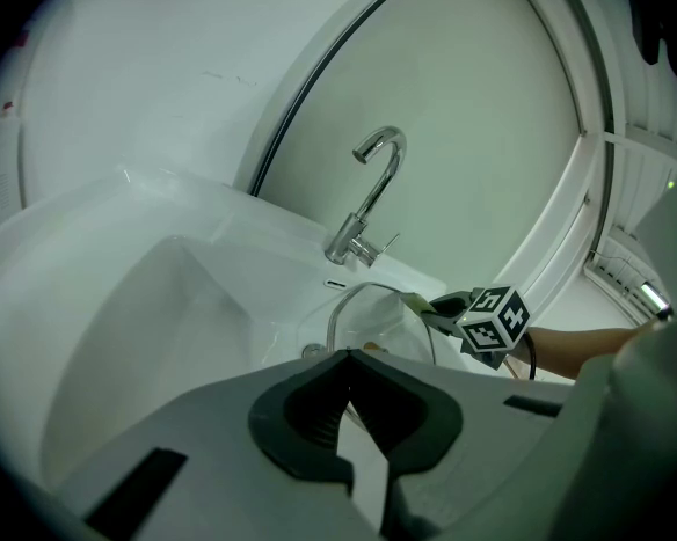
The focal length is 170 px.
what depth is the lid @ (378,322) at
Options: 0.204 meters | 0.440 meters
0.440 meters
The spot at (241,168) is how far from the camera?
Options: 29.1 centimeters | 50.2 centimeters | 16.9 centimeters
29.1 centimeters
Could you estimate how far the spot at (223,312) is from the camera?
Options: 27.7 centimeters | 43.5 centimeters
27.7 centimeters
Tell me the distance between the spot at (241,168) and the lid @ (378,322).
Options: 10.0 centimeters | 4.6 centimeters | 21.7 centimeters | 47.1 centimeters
47.1 centimeters
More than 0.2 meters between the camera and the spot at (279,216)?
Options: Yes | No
Yes
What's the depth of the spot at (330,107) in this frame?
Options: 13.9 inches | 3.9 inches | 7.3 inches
13.9 inches
